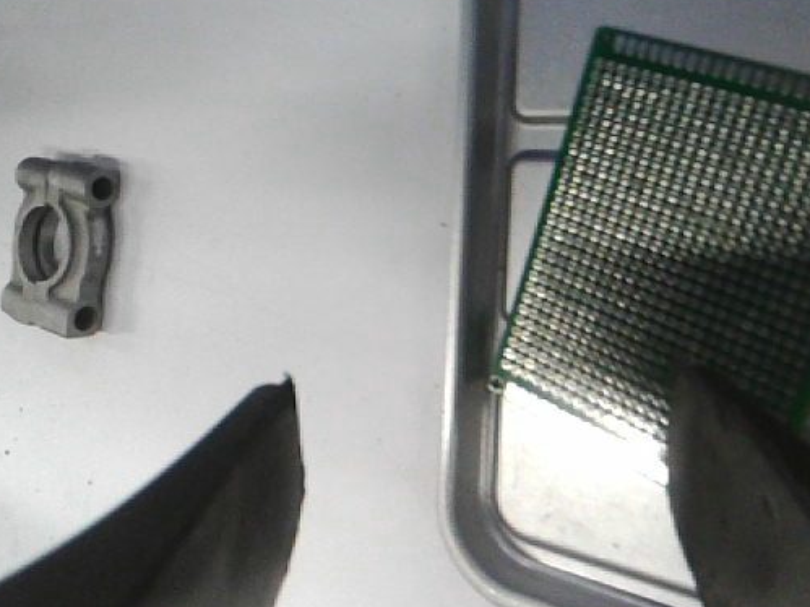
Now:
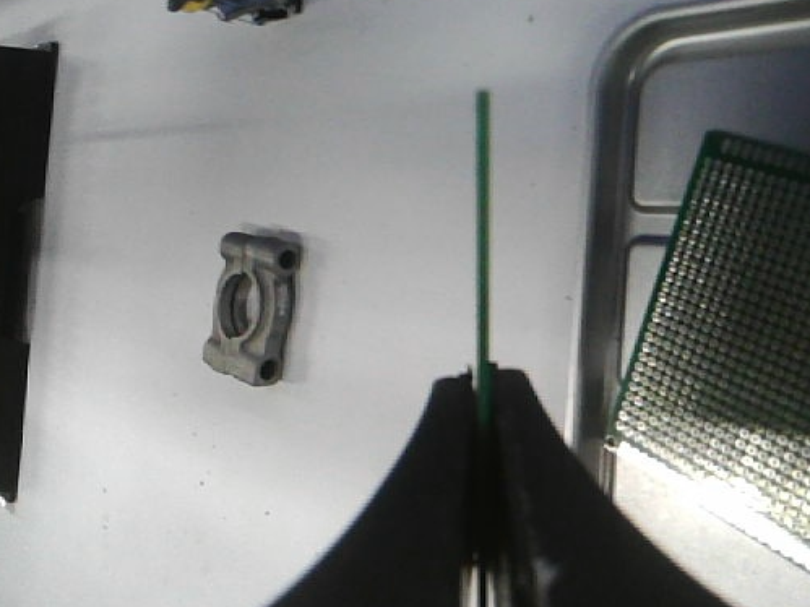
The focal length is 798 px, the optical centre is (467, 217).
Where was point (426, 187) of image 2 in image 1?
[270, 101]
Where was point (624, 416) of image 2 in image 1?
[510, 354]
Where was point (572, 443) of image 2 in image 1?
[453, 387]
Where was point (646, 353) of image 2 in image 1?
[535, 282]
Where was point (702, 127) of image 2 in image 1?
[591, 23]
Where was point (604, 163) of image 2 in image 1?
[482, 67]
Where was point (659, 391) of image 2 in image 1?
[550, 325]
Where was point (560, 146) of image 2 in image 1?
[429, 50]
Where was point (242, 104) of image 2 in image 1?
[36, 4]
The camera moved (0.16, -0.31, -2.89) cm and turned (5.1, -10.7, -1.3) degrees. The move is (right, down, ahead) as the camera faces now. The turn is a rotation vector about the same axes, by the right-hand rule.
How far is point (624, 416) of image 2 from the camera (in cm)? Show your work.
In image 1: (510, 354)
Lens distortion: small
Without the rotation = (510, 354) rotated by (-5.1, 10.7, 1.3) degrees = (661, 436)
Parallax in x = 661 - 624 = 37 px
Pixels from centre = 661 - 467 = 194 px
Depth = (focal length × move right - pixels from centre × move ahead) / parallax = (798 × 0.16 - 194 × (-2.89)) / 37 = (127.68 - (-560.66)) / 37 = 688.34 / 37 = 18.6 cm
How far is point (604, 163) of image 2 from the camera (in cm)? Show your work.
In image 1: (482, 67)
Lens distortion: small
Without the rotation = (482, 67) rotated by (-5.1, 10.7, 1.3) degrees = (635, 139)
Parallax in x = 635 - 604 = 31 px
Pixels from centre = 635 - 467 = 168 px
Depth = (focal length × move right - pixels from centre × move ahead) / parallax = (798 × 0.16 - 168 × (-2.89)) / 31 = (127.68 - (-485.52)) / 31 = 613.2 / 31 = 19.8 cm
